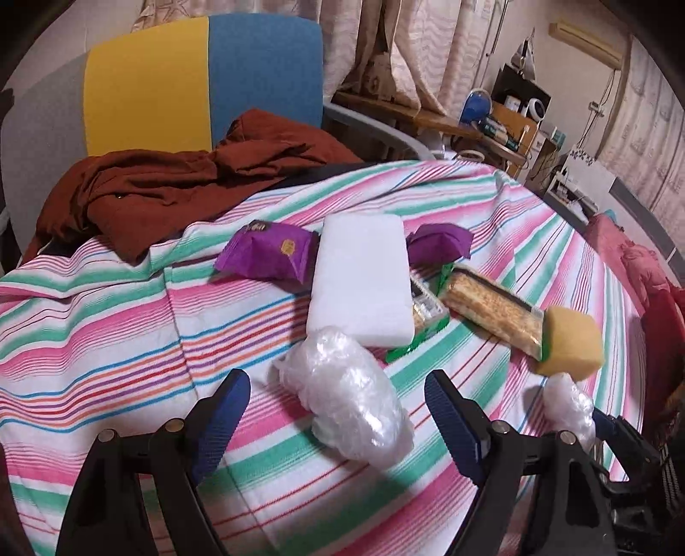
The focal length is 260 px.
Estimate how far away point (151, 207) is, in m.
0.168
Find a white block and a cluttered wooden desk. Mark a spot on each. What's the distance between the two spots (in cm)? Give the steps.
White block: pixel (362, 278), depth ≈ 15.0 cm
Cluttered wooden desk: pixel (492, 128), depth ≈ 113.8 cm
Offset in the image plane ≈ 138.7 cm
Depth offset = 113.8 - 15.0 = 98.8 cm
Total distance = sqrt(offset in the image plane^2 + depth offset^2) = sqrt(138.7^2 + 98.8^2) = 170.3 cm
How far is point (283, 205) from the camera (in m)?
0.233
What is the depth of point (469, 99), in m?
1.185
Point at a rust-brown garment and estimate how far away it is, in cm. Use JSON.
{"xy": [184, 188], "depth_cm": 21.0}
